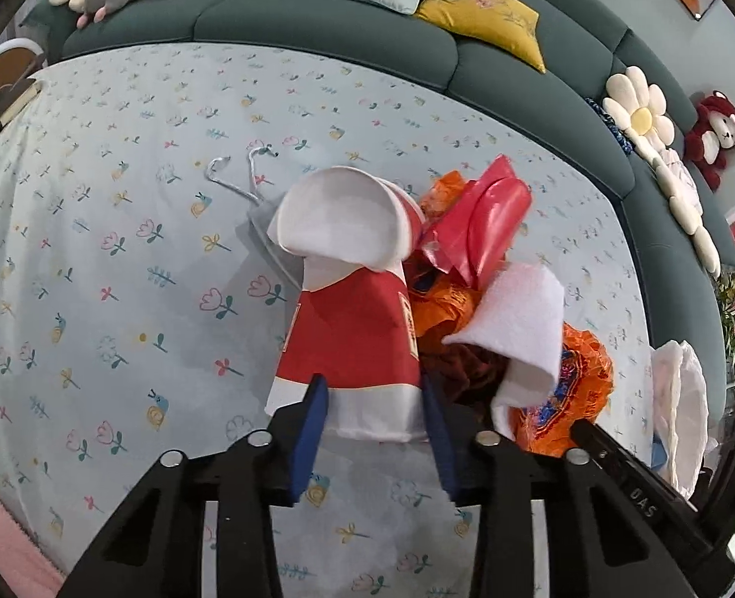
- Estimate depth: the spot at pixel (507, 73).
- 22.9 in
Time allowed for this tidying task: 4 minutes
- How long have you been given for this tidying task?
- I have been given 4 minutes.
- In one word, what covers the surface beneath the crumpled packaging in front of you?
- Tablecloth
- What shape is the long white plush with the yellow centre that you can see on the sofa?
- It is shaped like a flower with rounded petals.
- quick check: the spot at pixel (291, 535) or the green sofa @ (372, 42) closer to cam?
- the spot at pixel (291, 535)
- Compute the depth of the spot at pixel (319, 59) in camera coordinates.
- 11.7 in
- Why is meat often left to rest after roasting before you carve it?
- So it keeps its juices
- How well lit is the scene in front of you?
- Fairly evenly lit
